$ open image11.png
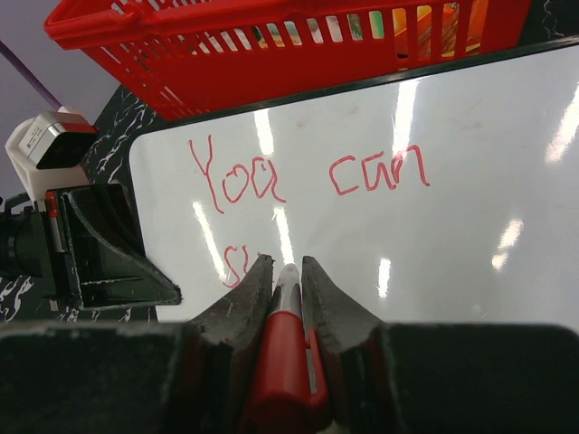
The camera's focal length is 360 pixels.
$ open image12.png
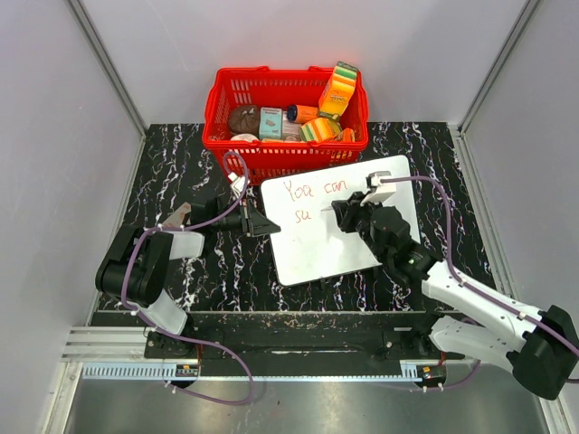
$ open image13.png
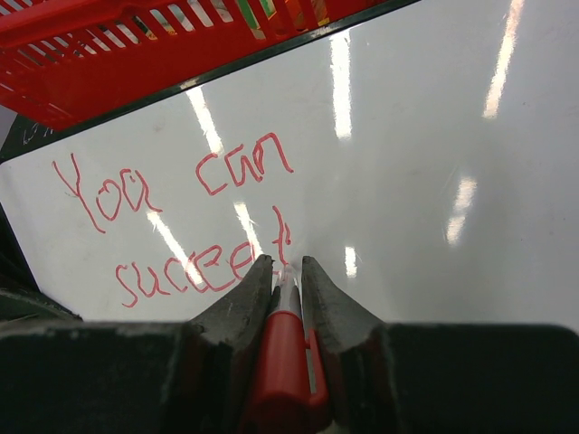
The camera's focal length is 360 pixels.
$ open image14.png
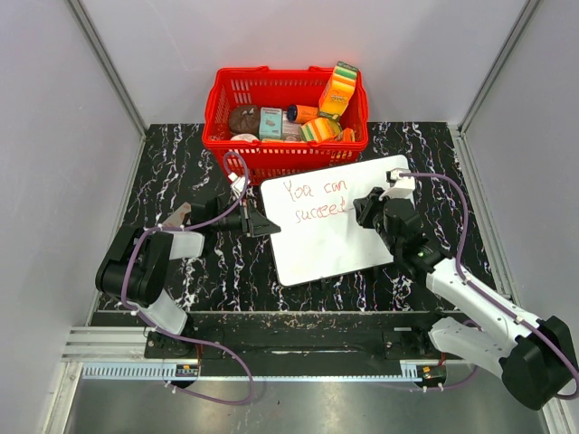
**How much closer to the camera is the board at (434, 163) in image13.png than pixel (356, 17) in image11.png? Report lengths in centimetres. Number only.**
5.4

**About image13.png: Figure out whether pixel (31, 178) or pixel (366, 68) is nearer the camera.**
pixel (366, 68)

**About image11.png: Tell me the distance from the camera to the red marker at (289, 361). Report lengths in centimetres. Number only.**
7.3

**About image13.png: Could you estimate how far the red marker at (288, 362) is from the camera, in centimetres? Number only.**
7.6

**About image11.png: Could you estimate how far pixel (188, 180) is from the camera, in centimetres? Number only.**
27.2

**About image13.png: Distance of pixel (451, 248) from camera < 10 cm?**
No

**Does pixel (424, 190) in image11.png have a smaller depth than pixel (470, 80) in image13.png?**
No

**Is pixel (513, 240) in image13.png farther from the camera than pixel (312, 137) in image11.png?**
No

